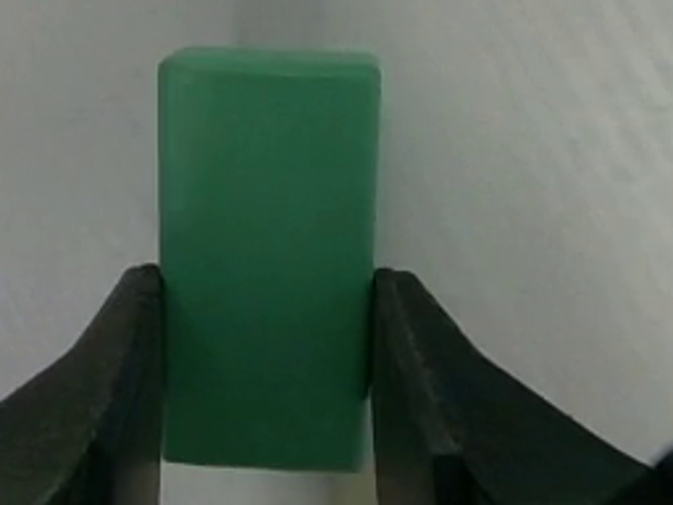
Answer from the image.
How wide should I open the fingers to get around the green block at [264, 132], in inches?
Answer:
1.1 in
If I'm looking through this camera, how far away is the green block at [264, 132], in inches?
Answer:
5.4 in
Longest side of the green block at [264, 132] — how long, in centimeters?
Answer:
5.7 cm
